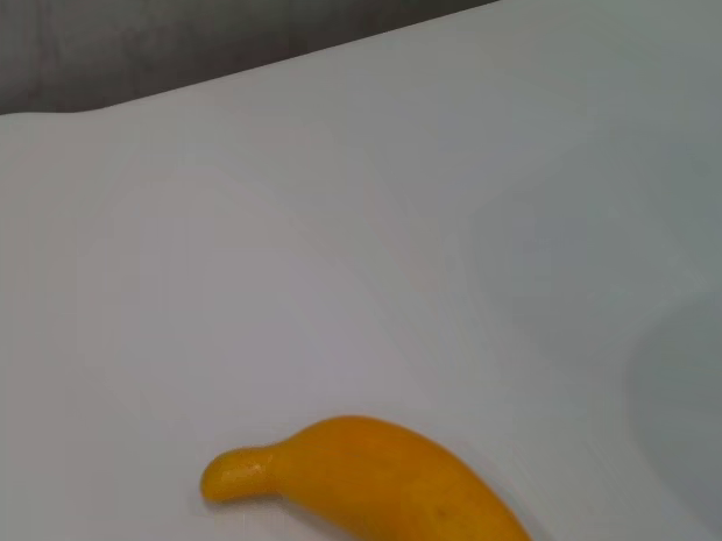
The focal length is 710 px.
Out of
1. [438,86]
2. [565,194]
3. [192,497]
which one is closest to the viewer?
[192,497]

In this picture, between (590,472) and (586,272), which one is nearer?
(590,472)

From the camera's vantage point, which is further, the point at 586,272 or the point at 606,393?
the point at 586,272

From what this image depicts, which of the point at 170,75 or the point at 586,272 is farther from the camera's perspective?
the point at 170,75

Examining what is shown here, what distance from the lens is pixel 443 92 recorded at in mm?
441

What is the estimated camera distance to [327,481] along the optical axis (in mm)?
228

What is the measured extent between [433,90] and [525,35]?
0.315 ft

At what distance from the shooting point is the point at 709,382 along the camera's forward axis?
0.280 meters

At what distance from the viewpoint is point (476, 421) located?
26.9 centimetres

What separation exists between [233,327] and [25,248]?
0.395ft

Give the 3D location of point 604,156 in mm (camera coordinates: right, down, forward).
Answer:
(132, -62, 388)

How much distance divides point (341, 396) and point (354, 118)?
201 millimetres

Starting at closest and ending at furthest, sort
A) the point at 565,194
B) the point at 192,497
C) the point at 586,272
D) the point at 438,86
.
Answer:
the point at 192,497 < the point at 586,272 < the point at 565,194 < the point at 438,86

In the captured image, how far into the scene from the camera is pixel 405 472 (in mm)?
222

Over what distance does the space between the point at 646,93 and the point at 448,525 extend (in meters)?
0.321

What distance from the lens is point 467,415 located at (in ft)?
0.889

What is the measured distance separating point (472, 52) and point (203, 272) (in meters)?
0.253

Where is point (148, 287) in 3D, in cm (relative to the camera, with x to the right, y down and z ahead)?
(-9.7, 0.8, 32.6)

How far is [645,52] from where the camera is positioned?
46.7cm

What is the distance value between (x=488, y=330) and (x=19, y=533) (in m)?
0.191

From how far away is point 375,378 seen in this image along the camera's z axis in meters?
0.284

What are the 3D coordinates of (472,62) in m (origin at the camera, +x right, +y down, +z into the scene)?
(0.072, -0.136, 0.467)

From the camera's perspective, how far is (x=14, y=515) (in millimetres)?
247
